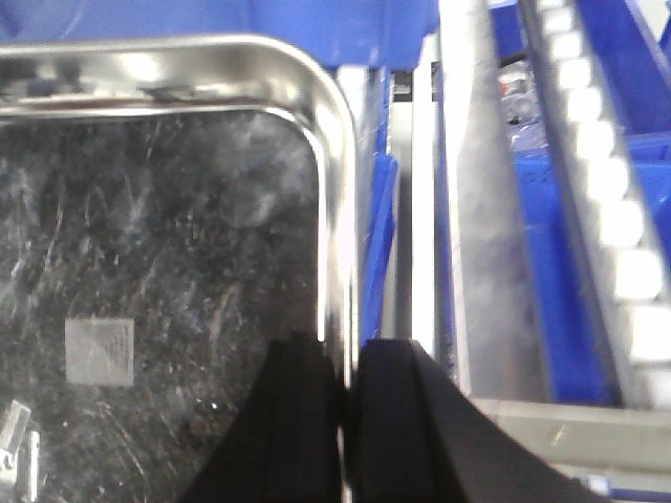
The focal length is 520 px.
The point at (134, 283) and the point at (633, 205): distance, in cm?
=> 26.1 cm
The point at (441, 372) and the point at (576, 134): distance, in cm?
=> 27.3 cm
The point at (606, 230) and the point at (115, 292): distance, in cm?
=> 24.2 cm
Estimate how far from the lens the point at (633, 205) is. Use cm.
=> 28.5 cm
the point at (606, 230) vs the point at (134, 283), which is further away
=> the point at (606, 230)
What is the distance between the camera and the point at (115, 292), in cm?
=> 14.3 cm
Tell me the distance between the camera and the point at (441, 372). Use cm.
=> 9.6 cm
